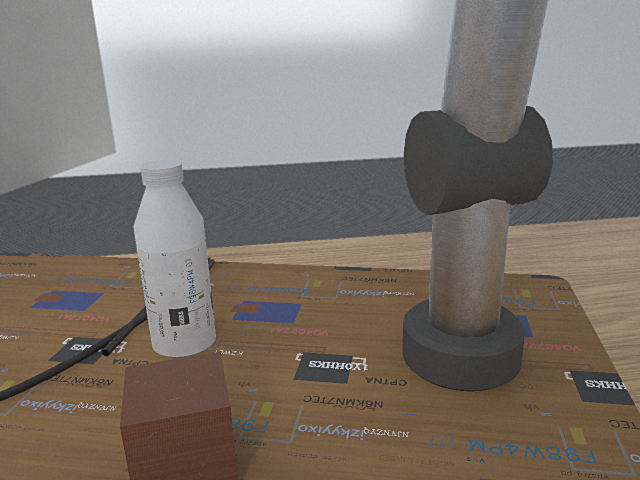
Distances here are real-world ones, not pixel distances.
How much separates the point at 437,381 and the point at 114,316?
0.298m

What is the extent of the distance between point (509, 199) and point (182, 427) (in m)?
0.244

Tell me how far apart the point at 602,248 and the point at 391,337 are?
1.036ft

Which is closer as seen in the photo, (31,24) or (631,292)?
(631,292)

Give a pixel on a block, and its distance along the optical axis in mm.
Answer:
(178, 420), 299 mm

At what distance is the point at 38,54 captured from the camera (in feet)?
14.864

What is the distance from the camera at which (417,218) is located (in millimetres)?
3483

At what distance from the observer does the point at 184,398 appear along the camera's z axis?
31.2cm

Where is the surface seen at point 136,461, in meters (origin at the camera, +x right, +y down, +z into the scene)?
(-0.097, 0.117, 0.301)

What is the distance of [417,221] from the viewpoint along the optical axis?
3432 mm

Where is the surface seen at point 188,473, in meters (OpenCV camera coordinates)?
(-0.072, 0.128, 0.312)

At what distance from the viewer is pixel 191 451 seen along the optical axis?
0.308 metres

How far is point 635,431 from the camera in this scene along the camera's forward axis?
0.359 meters

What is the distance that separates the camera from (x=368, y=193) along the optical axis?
4.015m

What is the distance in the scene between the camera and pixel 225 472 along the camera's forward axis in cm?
31.9

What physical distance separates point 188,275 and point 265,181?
157.78 inches

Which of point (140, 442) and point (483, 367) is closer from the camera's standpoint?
point (140, 442)

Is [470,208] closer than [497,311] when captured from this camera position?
Yes
